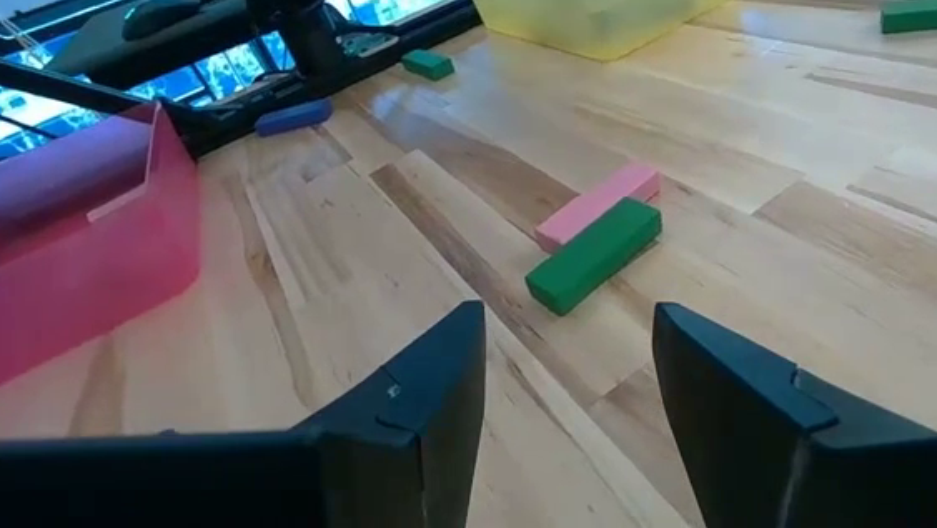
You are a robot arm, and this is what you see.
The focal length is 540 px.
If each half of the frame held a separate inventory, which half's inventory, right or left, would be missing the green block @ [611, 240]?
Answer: left
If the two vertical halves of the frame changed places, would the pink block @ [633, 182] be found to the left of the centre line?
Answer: yes
